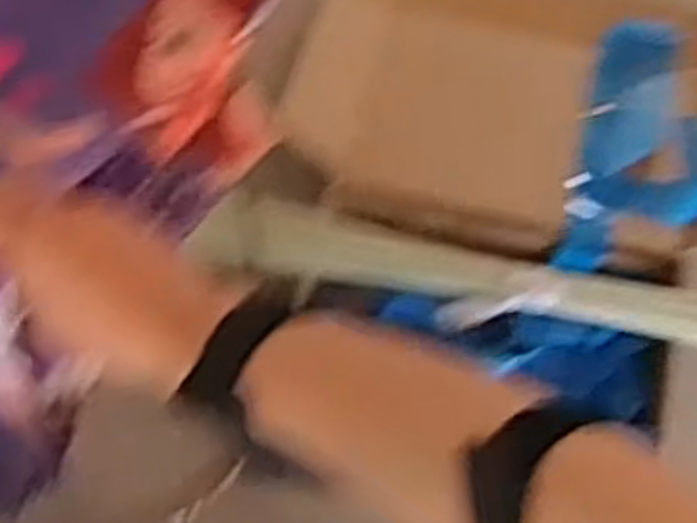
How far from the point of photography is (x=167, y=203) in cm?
65.4

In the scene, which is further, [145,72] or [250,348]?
[145,72]

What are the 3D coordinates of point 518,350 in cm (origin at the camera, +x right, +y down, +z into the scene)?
(14.7, 7.7, 101.9)

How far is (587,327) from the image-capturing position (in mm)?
1006

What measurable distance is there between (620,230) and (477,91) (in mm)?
336

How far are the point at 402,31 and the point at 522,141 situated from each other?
0.189 metres

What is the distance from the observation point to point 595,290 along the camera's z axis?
3.383 ft

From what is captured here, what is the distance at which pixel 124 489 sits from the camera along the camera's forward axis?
1053mm

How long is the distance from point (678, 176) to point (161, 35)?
589 mm

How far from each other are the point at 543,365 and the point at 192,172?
480 millimetres

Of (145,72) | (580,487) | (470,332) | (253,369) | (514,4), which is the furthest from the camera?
(514,4)

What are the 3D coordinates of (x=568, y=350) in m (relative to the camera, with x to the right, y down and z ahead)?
(0.192, 0.077, 1.027)

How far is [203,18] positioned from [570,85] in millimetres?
690

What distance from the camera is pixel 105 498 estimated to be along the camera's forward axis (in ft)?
3.443

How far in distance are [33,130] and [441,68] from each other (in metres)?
0.755

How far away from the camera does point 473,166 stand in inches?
52.46

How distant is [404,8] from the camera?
1336 mm

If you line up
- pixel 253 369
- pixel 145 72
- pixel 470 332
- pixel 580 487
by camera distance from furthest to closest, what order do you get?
pixel 470 332 > pixel 145 72 > pixel 253 369 > pixel 580 487

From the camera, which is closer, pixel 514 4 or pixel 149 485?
pixel 149 485

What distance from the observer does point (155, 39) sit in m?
0.689

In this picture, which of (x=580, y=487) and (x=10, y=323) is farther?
(x=10, y=323)

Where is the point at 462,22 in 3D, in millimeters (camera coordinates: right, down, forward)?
(131, -276, 1326)

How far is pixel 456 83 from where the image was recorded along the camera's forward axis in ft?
4.386
